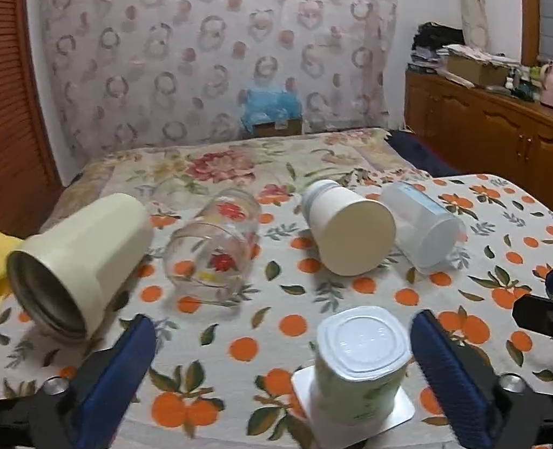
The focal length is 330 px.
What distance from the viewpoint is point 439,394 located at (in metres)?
0.084

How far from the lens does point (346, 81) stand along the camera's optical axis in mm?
2044

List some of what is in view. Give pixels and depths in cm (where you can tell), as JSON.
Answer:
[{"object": "white cup", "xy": [350, 230], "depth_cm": 26.3}, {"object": "wooden cabinet", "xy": [528, 138], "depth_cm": 115.2}, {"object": "green yogurt cup", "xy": [361, 375], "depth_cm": 13.6}, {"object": "cream tumbler", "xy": [80, 262], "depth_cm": 20.9}, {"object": "frosted plastic cup", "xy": [425, 230], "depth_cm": 25.4}, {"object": "clear flowered glass", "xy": [215, 251]}]

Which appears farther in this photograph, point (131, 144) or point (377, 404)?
point (131, 144)

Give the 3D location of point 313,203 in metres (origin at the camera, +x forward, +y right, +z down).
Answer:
(0.304, 0.034, -0.020)

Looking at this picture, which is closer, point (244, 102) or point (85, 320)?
point (85, 320)

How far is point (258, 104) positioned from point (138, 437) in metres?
2.068

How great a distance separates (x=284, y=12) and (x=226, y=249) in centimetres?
206.3

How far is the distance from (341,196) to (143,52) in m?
2.032

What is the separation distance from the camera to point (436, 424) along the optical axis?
158 millimetres

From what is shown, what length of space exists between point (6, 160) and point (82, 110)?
1273 millimetres

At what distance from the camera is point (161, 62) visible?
1.823 metres

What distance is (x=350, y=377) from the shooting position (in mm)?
136

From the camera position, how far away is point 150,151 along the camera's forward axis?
4.520 ft

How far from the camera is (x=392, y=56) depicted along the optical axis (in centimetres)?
203.4

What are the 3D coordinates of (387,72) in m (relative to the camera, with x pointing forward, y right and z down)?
(2.090, 0.783, -1.081)

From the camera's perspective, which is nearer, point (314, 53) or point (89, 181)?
point (89, 181)

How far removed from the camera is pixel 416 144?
132.1cm
